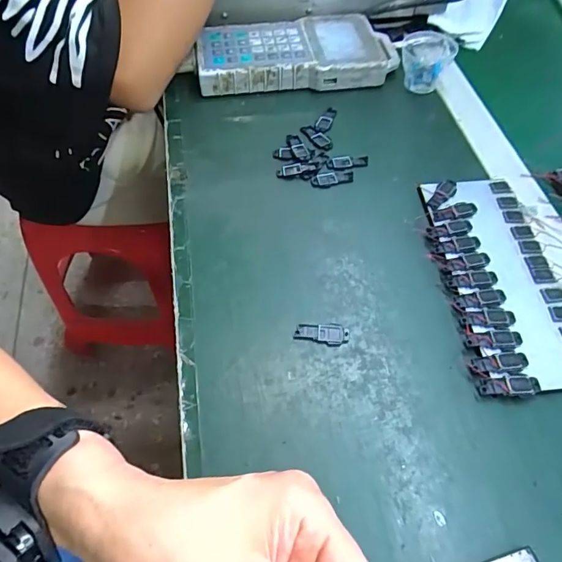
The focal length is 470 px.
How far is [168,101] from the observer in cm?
50.2

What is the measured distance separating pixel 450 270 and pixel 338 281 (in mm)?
91

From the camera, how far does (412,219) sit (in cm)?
40.3

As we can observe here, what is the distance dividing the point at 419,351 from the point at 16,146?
590 millimetres

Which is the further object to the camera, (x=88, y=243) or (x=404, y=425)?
(x=88, y=243)

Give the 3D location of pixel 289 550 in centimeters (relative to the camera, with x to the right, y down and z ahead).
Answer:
(0.4, 10.9, 18.9)

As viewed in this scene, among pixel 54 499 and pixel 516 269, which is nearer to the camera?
pixel 54 499

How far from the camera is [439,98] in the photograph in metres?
0.522

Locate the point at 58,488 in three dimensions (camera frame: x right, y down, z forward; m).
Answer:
(-0.096, 0.090, 0.201)

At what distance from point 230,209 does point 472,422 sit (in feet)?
0.856

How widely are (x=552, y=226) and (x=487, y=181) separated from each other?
7.0 centimetres

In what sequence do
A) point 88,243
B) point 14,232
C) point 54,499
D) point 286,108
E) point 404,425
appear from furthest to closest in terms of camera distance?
1. point 14,232
2. point 88,243
3. point 286,108
4. point 404,425
5. point 54,499

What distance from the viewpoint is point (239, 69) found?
0.485 meters

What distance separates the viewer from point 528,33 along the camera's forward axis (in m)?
0.600

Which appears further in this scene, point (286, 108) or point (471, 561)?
point (286, 108)

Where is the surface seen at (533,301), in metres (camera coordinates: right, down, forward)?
(0.194, 0.016, 0.358)

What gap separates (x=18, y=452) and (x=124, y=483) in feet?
0.179

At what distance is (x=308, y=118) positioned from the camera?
48.5 cm

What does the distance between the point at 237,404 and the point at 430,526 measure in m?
0.139

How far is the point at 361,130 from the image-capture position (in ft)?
1.555

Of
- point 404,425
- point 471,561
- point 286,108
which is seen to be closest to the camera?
point 471,561

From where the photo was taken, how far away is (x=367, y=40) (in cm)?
52.7

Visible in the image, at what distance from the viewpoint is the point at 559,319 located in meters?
0.348
